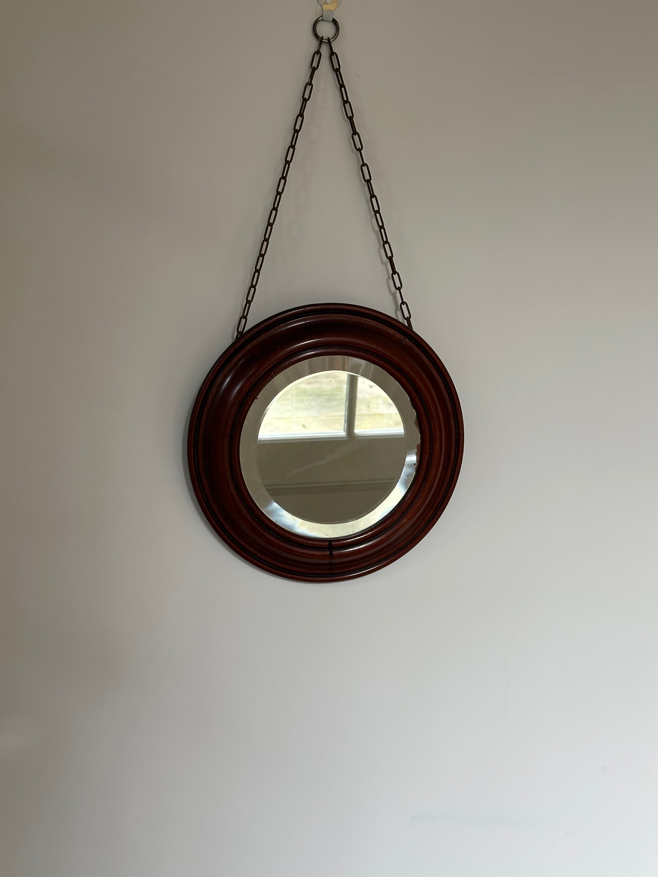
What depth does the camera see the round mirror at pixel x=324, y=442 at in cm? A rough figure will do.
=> 88
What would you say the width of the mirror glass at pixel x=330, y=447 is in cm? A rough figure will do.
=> 20
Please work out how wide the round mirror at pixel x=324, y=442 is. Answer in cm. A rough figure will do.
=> 30
